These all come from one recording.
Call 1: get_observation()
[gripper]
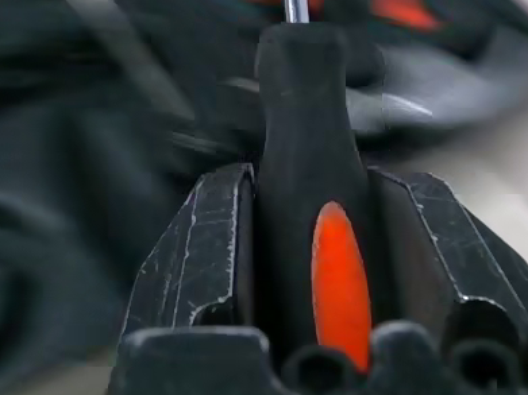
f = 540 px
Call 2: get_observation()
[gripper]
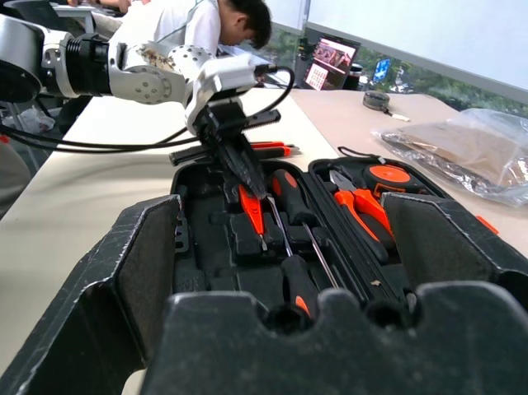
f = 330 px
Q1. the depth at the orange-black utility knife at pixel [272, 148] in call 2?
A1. roughly 17.8 inches

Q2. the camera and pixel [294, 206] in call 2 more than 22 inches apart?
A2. no

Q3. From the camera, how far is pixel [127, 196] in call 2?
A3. roughly 13.4 inches

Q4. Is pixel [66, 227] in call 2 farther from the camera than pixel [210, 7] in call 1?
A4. yes

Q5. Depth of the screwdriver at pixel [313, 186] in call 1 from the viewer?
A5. roughly 3.7 inches

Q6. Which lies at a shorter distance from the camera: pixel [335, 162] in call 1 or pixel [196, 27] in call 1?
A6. pixel [335, 162] in call 1

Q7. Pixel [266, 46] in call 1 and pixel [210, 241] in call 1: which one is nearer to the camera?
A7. pixel [210, 241] in call 1

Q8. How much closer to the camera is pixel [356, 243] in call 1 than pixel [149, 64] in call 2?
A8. 9.4 inches

